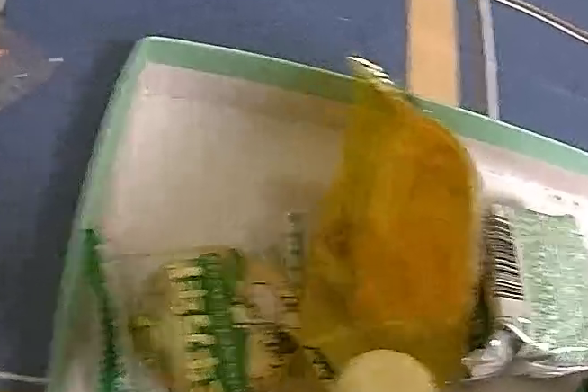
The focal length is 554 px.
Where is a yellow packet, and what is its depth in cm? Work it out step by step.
Position in the image: (394, 239)
Opposite edges: (310, 216), (480, 240)
Size in the image = sqrt((480 - 310)**2 + (240 - 216)**2) = 172 px
Physical size ~ 5.4 cm
Depth = focal length * physical size / size in the image = 554 * 5.4 / 172 = 17.4 cm
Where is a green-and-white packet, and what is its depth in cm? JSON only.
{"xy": [542, 284], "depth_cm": 19.8}
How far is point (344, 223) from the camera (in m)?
0.17
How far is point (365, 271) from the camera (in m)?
0.16
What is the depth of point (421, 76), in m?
0.24
